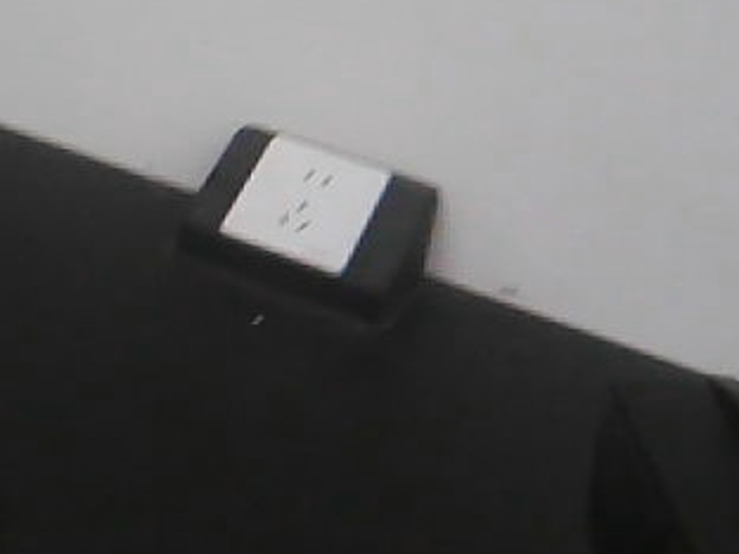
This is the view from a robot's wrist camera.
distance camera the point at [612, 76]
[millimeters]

686 mm

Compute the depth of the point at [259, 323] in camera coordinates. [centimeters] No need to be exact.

70 cm

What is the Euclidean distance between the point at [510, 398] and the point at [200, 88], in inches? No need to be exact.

12 in

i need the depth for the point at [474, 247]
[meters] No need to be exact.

0.76 m

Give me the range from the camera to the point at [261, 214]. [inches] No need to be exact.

29 in

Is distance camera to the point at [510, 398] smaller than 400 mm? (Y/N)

N

